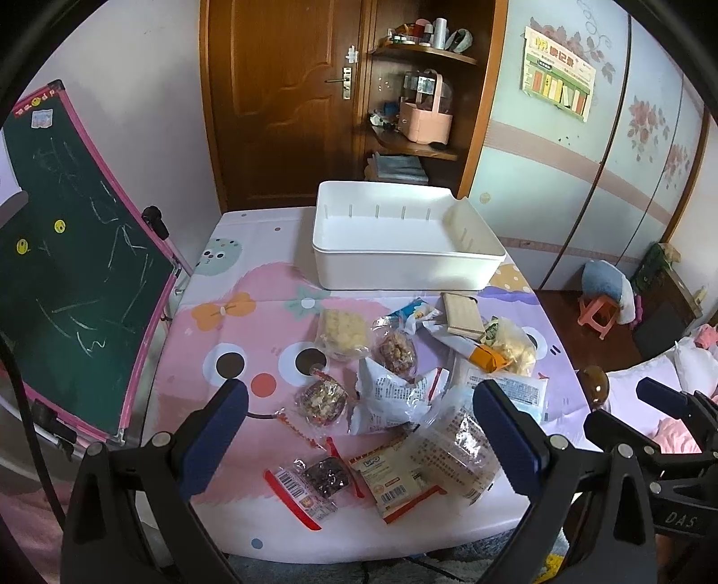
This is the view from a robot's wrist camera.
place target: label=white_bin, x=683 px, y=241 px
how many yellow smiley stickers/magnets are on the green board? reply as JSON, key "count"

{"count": 2}

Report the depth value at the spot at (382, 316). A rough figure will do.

It's roughly 16 inches from the lens.

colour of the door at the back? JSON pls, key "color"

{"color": "brown"}

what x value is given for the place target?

683 px

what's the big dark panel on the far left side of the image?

It's a green chalkboard with a pink frame.

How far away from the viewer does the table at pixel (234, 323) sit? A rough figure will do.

The table at pixel (234, 323) sits about 15 inches away.

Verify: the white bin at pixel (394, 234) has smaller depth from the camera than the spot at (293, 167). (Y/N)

Y

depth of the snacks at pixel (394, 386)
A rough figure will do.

I'd estimate 11 inches.

